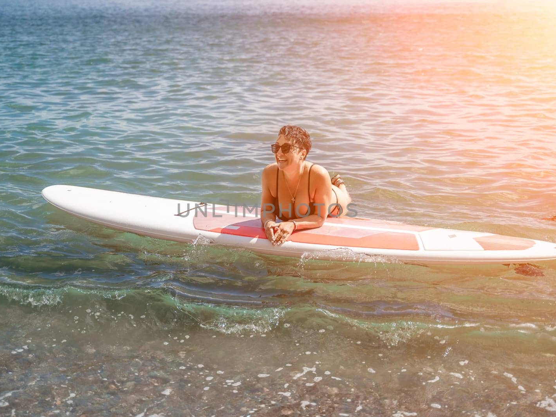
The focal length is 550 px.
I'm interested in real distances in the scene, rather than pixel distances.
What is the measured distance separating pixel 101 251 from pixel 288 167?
2.01 m

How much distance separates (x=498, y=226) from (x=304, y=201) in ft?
7.58

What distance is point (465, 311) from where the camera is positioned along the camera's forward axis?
4196mm

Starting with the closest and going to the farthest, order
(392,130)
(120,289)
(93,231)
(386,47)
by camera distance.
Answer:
1. (120,289)
2. (93,231)
3. (392,130)
4. (386,47)

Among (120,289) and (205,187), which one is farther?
(205,187)

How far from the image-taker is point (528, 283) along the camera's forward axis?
15.3ft

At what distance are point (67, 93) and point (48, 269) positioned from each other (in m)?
8.04

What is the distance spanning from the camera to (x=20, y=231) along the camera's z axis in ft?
18.4

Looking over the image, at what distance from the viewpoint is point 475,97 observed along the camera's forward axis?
11.7 meters

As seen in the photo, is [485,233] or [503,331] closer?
[503,331]

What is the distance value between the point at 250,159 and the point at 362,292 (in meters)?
3.87

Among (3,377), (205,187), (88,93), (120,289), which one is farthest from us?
(88,93)

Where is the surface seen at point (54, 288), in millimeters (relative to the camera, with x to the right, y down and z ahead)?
(-1804, 645, 4431)

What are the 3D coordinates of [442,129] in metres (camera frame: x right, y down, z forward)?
(2.78, -1.33, 9.41)

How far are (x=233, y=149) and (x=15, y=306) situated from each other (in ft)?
15.5

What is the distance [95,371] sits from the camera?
3.46 metres

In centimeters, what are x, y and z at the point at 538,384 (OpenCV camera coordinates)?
(157, 106, 337)

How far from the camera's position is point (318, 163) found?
8062mm

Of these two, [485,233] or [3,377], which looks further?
[485,233]

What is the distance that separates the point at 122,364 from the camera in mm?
3549

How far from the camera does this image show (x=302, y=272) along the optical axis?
4.84 metres

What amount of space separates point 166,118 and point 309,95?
11.3ft

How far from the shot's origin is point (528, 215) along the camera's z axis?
6.21 metres
